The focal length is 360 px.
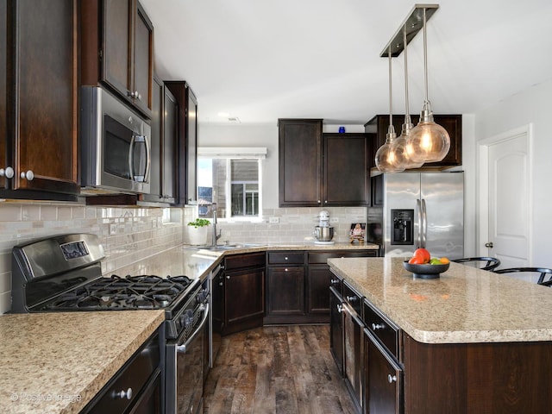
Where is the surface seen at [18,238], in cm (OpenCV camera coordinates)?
(-103, 13, 143)

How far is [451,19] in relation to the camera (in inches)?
82.8

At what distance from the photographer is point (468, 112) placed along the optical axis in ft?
13.8

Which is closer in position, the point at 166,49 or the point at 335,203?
the point at 166,49

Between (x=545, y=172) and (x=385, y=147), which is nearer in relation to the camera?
(x=385, y=147)

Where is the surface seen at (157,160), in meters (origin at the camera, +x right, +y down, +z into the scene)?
(-0.82, -0.32, 2.48)

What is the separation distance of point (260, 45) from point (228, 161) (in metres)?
2.30

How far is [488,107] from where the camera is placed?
13.1 ft

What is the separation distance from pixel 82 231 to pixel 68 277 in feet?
1.07

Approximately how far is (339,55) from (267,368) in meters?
2.48

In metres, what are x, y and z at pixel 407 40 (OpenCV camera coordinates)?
(0.86, -1.09, 2.35)

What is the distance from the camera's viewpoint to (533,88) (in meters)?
3.29

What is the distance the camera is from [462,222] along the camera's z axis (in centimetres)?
405

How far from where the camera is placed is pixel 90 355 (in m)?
0.96

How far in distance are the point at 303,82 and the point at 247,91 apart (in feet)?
1.85

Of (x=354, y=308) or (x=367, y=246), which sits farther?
(x=367, y=246)

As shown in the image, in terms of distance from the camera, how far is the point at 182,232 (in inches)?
168

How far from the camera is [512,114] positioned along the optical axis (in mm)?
3592

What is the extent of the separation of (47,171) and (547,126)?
373 cm

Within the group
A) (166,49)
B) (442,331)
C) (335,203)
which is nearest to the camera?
(442,331)

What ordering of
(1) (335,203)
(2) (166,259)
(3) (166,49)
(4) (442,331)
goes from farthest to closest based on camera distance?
(1) (335,203), (2) (166,259), (3) (166,49), (4) (442,331)

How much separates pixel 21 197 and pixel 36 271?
544mm

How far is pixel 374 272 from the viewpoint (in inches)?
92.4
